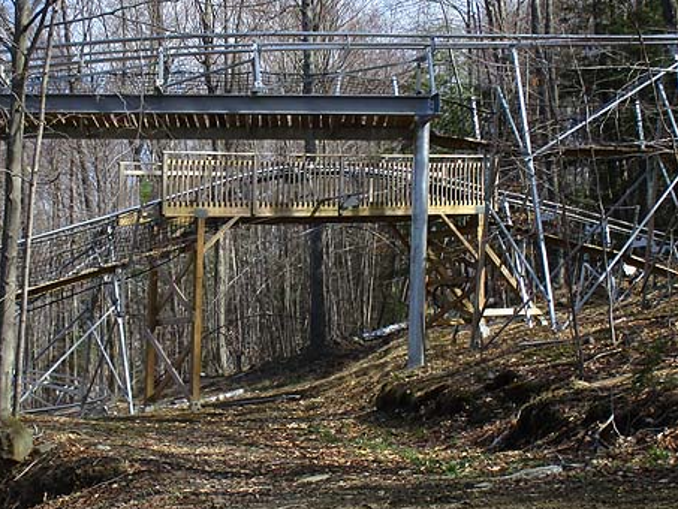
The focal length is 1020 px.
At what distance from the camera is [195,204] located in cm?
1780

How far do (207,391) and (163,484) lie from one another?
1477cm

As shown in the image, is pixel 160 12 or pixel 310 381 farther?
pixel 160 12

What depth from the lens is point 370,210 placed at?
18.2m

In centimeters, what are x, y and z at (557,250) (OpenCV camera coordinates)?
(479, -7, 2277)

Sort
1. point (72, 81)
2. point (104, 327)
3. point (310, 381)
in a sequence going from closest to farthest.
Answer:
point (72, 81), point (310, 381), point (104, 327)

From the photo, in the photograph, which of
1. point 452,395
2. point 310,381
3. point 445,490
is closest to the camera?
point 445,490

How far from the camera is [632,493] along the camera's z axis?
6610mm

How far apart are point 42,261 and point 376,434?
29.9 feet

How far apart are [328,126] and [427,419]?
7.53 meters

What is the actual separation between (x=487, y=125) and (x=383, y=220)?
549 centimetres

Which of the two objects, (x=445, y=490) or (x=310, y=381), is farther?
(x=310, y=381)

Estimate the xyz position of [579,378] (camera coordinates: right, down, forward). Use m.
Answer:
(2.36, 1.22, 10.13)

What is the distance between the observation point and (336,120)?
58.5 ft

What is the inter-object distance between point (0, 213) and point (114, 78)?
4.80 m

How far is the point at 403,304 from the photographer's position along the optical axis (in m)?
31.7

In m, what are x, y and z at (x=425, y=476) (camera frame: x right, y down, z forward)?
(0.70, 1.81, 8.27)

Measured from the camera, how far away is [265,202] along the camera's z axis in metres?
17.9

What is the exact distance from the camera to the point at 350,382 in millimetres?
17706

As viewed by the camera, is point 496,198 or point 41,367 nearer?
point 496,198

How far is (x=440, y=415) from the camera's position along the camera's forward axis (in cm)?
1176

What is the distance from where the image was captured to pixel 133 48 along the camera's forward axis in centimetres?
1810

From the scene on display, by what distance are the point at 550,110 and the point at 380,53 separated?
9.61m
